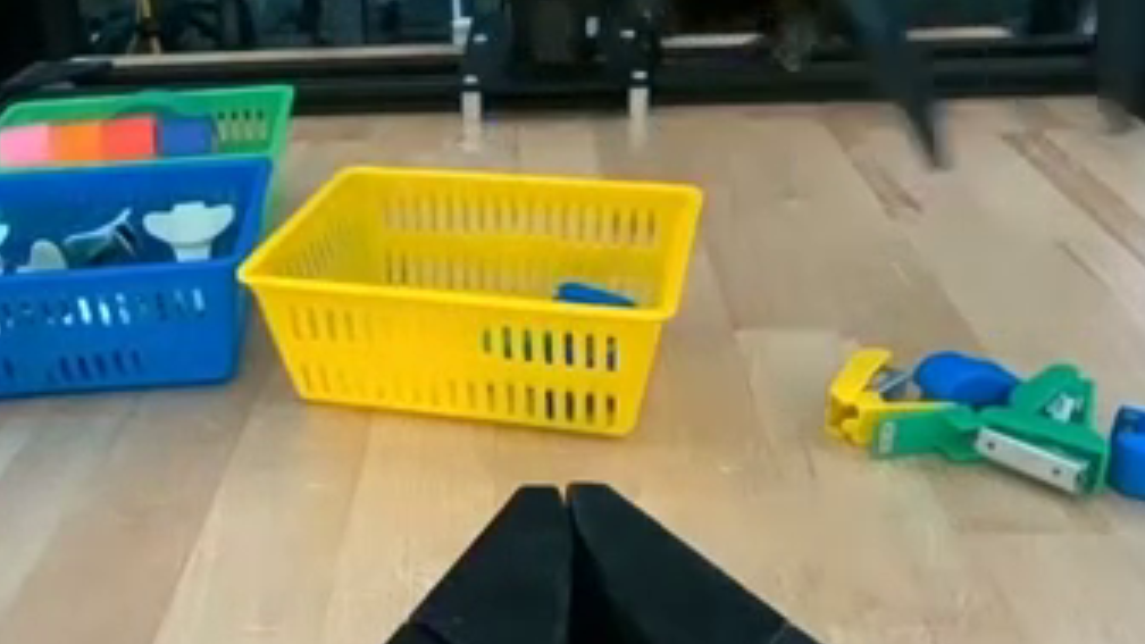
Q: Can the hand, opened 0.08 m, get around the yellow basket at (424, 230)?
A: no
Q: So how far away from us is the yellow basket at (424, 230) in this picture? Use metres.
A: approx. 0.480 m
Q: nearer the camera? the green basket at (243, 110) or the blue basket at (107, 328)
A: the blue basket
